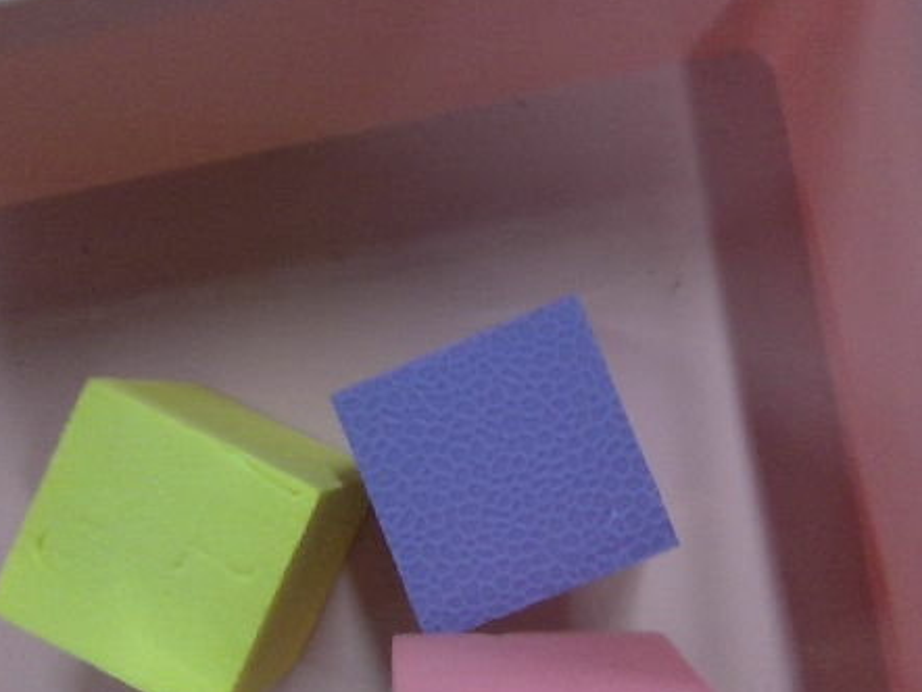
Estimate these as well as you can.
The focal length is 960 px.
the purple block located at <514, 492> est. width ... 5.9 cm
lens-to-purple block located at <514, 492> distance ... 21.4 cm
